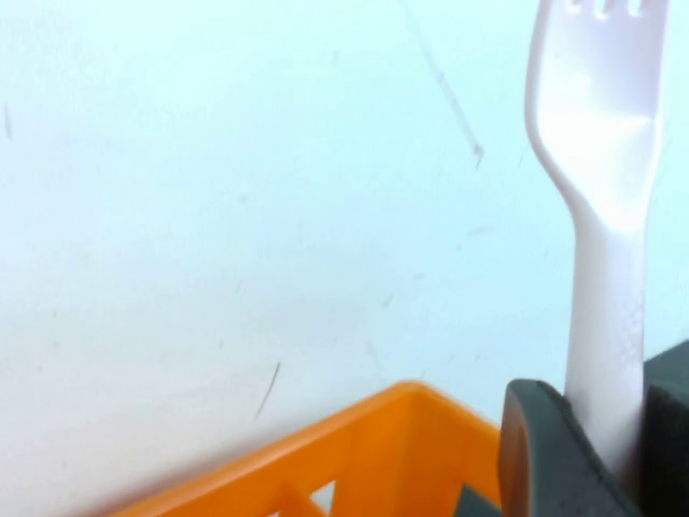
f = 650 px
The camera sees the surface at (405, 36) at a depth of 27 cm.
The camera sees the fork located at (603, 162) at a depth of 12 cm.
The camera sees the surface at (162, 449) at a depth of 26 cm.
